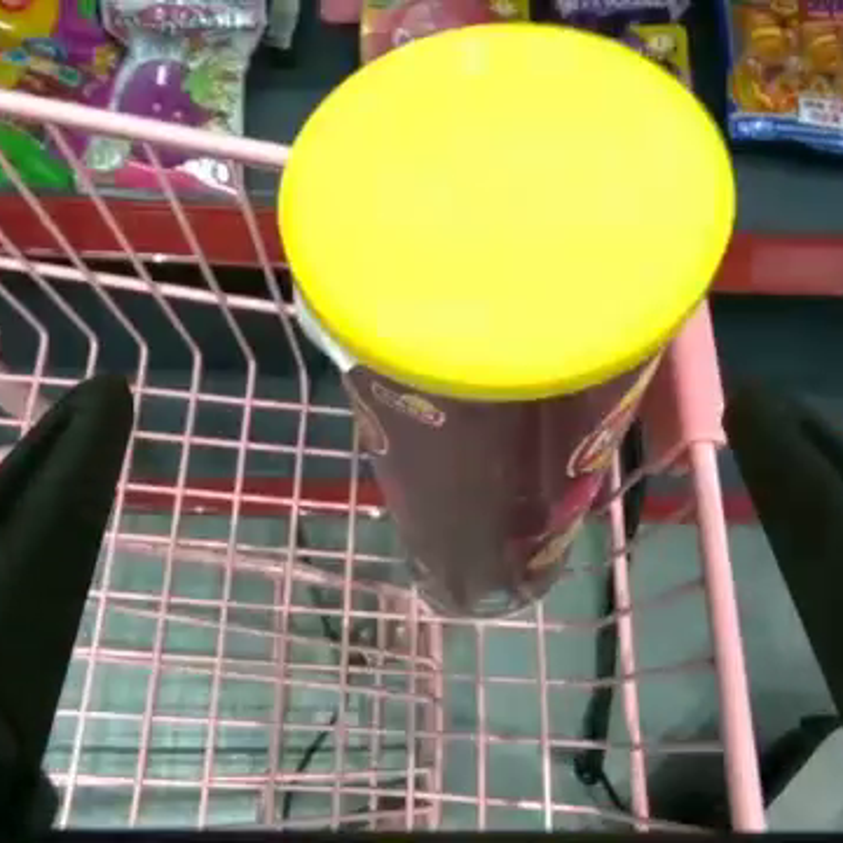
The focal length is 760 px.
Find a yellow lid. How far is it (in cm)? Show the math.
Pixel: (509, 190)
Opposite edges: (279, 211), (731, 211)
Span in pixels = 731 - 279 = 452 px
True span ≈ 7.1 cm
Distance = focal length · true span / span in pixels = 760 · 7.1 / 452 = 11.9 cm
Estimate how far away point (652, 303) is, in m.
0.115
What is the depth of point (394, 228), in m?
0.123
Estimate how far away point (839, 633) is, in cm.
9.9
